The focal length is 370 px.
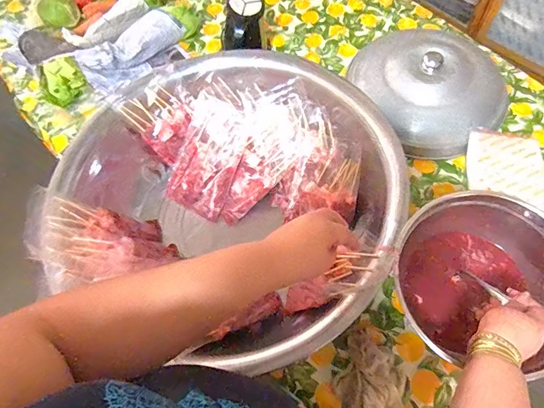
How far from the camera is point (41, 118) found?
3.041 feet

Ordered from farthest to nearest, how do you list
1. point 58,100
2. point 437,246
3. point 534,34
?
point 534,34
point 58,100
point 437,246

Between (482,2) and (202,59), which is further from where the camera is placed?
(482,2)

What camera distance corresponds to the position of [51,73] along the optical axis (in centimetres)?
89.6

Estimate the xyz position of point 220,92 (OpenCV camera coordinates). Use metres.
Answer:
(-0.103, -0.225, 0.765)

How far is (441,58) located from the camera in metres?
0.755

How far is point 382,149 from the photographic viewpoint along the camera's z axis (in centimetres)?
64.6

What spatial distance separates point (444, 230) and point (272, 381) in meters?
0.394

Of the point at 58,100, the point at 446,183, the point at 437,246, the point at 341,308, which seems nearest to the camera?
the point at 341,308

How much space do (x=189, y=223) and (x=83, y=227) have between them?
0.192m

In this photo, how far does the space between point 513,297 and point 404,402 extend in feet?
0.785

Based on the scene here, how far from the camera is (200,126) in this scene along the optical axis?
0.763 meters

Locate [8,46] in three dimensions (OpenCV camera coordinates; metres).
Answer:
(-0.668, -0.403, 1.009)

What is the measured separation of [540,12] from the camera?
1014mm

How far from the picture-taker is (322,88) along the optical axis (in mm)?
735

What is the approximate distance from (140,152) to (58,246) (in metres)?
0.261

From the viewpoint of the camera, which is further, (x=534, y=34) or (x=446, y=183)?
(x=534, y=34)

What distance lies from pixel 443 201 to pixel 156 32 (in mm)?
760

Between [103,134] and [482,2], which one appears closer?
[103,134]

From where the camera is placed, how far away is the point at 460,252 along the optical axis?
628 millimetres

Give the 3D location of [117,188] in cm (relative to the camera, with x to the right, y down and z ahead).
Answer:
(-30.1, -3.1, 76.1)

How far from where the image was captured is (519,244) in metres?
0.613

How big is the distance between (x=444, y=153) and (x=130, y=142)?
64.9cm
